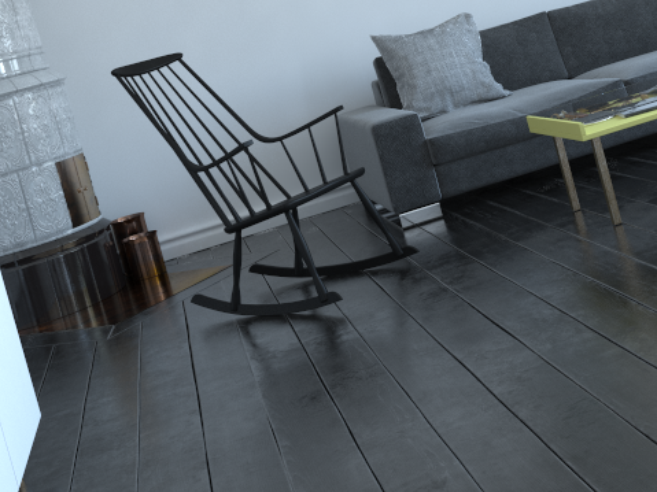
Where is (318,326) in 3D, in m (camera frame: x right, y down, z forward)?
(-0.03, 0.26, 4.13)

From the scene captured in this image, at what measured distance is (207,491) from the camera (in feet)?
9.73

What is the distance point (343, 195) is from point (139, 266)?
3.69 ft

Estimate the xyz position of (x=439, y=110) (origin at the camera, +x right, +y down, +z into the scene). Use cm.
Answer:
(52, -64, 571)

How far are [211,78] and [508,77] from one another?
4.99 ft

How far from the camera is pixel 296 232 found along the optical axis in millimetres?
4307

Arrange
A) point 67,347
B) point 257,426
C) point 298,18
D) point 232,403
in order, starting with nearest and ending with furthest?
point 257,426, point 232,403, point 67,347, point 298,18

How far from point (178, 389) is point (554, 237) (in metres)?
1.43

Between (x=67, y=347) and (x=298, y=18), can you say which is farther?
(x=298, y=18)

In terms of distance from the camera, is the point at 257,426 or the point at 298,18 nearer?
the point at 257,426

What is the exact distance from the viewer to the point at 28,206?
5553mm

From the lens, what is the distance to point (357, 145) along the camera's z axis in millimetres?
5768

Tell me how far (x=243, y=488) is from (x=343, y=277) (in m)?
1.91

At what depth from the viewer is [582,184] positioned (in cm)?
518

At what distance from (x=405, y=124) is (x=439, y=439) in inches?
103

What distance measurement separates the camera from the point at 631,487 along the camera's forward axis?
7.56 feet

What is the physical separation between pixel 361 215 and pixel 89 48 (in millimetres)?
1608

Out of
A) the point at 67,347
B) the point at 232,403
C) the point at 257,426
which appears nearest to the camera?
the point at 257,426

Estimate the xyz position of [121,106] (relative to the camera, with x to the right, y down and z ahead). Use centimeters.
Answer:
(-104, -71, 620)

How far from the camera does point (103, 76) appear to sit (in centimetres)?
617

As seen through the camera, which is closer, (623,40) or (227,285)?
(227,285)

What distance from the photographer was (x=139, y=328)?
493 cm

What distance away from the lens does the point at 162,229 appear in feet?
20.7
